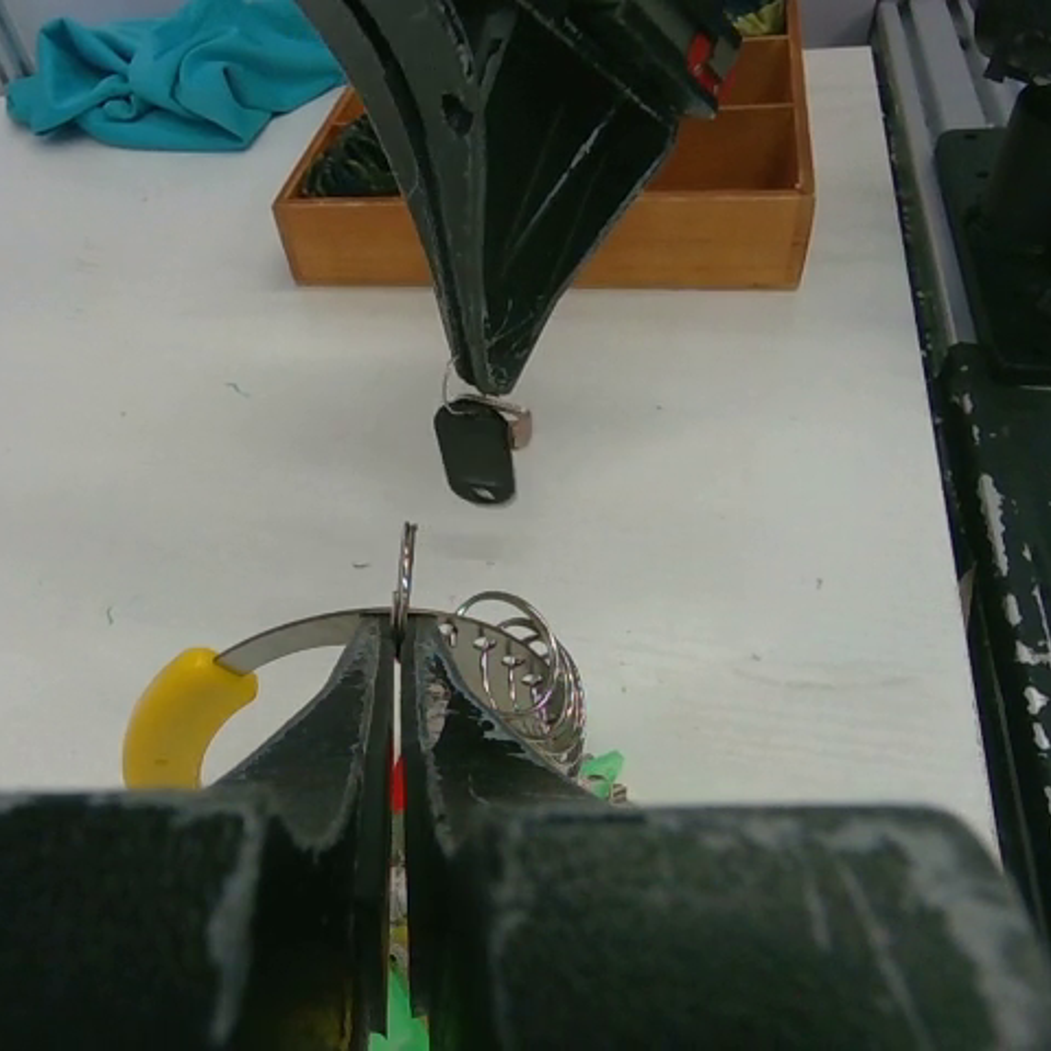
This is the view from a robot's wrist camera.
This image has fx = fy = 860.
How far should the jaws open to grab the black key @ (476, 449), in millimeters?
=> 23 mm
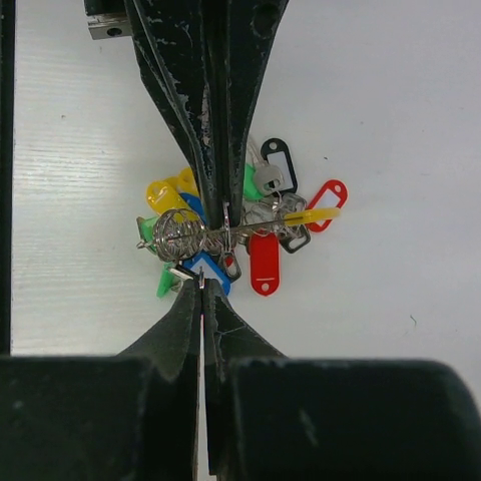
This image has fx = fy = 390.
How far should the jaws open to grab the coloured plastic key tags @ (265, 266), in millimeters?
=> 22 mm
